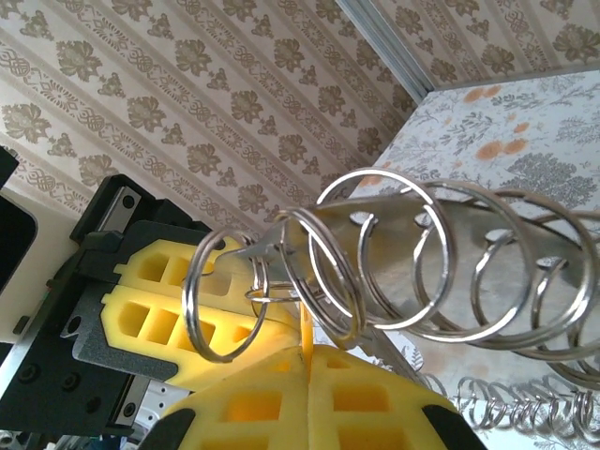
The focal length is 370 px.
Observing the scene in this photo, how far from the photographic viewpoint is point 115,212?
0.522 ft

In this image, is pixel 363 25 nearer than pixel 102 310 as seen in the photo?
No

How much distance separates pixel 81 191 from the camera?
2.246ft

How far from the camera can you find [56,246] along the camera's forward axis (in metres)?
0.144

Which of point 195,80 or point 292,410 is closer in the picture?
point 292,410

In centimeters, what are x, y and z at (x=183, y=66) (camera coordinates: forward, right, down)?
(70.1, -23.0, -30.6)

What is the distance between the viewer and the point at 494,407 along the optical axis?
1.195 feet

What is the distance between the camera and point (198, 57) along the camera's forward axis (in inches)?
27.82

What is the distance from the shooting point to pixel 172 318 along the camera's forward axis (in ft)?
0.398

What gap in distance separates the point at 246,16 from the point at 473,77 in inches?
19.16

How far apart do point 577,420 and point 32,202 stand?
1.373ft

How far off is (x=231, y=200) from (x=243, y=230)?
7.4 centimetres

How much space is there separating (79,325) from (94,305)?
0.038 ft

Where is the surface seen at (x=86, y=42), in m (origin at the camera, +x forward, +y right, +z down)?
(0.635, -0.379, -0.319)

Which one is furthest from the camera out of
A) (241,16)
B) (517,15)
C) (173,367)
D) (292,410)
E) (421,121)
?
(421,121)

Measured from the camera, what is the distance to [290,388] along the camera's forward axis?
69 millimetres

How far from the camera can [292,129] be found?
81.1cm
